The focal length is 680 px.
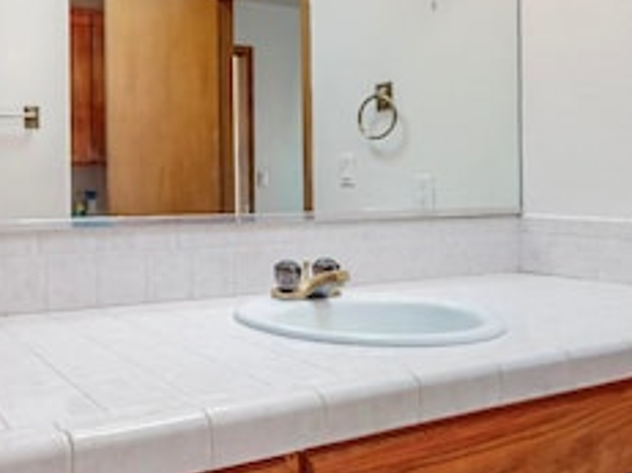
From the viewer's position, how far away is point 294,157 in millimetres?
1568

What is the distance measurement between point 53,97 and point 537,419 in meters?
0.92

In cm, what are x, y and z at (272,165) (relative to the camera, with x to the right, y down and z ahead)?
(-11, -16, 152)

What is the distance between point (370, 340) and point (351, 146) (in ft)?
2.43

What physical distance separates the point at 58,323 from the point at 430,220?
1.00m

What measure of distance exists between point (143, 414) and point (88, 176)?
0.66 m

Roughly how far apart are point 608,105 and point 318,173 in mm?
712

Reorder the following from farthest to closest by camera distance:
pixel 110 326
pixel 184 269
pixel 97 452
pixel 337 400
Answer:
pixel 184 269
pixel 110 326
pixel 337 400
pixel 97 452

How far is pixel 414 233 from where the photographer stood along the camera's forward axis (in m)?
1.76

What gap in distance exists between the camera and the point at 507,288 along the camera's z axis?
170 cm

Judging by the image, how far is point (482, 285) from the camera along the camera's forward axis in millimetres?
1741

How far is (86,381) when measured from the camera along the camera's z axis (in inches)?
31.0

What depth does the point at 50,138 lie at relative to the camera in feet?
3.86

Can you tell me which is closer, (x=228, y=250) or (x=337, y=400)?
(x=337, y=400)

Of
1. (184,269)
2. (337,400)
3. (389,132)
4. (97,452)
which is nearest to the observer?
(97,452)

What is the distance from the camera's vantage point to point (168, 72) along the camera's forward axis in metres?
1.34

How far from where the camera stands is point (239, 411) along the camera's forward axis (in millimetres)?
737

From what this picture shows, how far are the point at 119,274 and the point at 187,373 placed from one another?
47 cm

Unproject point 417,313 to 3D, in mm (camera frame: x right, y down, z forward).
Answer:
(176, 146, 1476)

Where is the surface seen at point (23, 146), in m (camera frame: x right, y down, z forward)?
(-0.53, -0.16, 1.14)

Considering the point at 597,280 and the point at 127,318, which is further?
the point at 597,280

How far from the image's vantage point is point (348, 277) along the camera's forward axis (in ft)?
4.94

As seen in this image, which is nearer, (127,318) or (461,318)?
(127,318)
